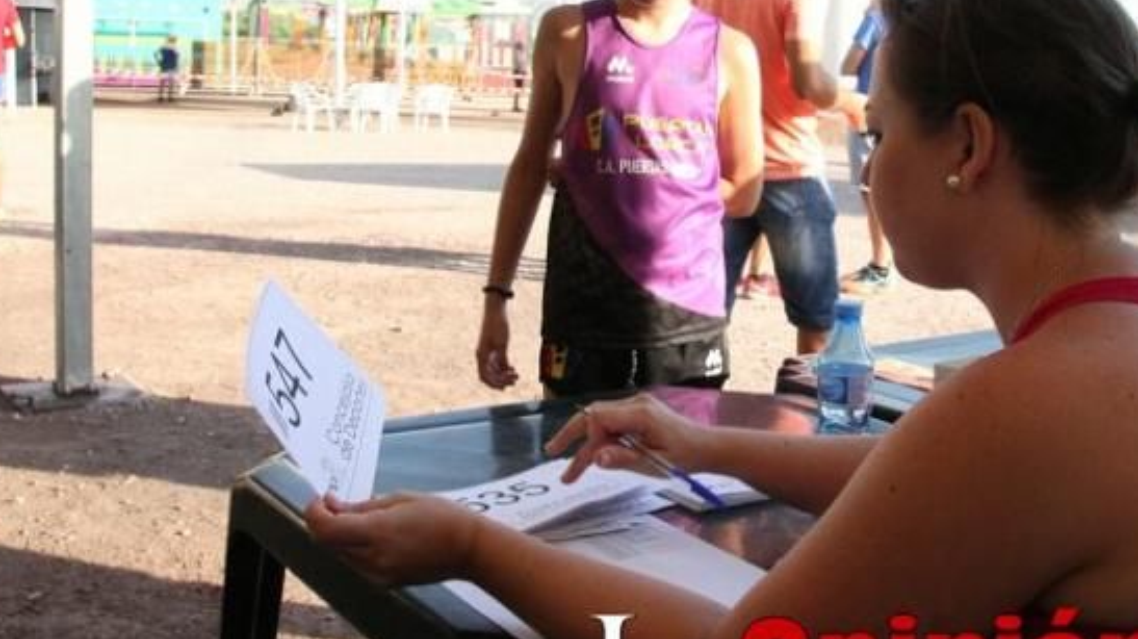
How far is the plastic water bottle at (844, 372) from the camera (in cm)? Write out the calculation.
Opposite edges: (844, 296), (844, 431)
True size across the line of sight ≈ 20.7 cm
Size in the image = 431 - 296 = 135 px
Focal length ≈ 1410 px
Distance from the camera = focal length * true size / size in the image = 1410 * 20.7 / 135 = 216.2 cm
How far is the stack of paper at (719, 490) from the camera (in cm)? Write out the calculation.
Opposite edges: (657, 494), (763, 494)
True size across the line of sight ≈ 13.1 cm
Size in the image = 763 - 657 = 106 px
Distance from the camera = focal length * true size / size in the image = 1410 * 13.1 / 106 = 174.3 cm
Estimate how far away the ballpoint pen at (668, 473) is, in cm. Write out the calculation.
Opposite edges: (623, 435), (717, 509)
True size across the line of sight ≈ 15.0 cm
Size in the image = sqrt((717 - 623)^2 + (509 - 435)^2) = 120 px
Distance from the camera = focal length * true size / size in the image = 1410 * 15.0 / 120 = 176.2 cm
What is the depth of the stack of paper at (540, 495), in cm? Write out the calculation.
Opposite edges: (442, 498), (664, 483)
True size across the line of sight ≈ 25.9 cm
Size in the image = sqrt((664 - 442)^2 + (498 - 483)^2) = 223 px
Distance from the camera = focal length * true size / size in the image = 1410 * 25.9 / 223 = 163.8 cm
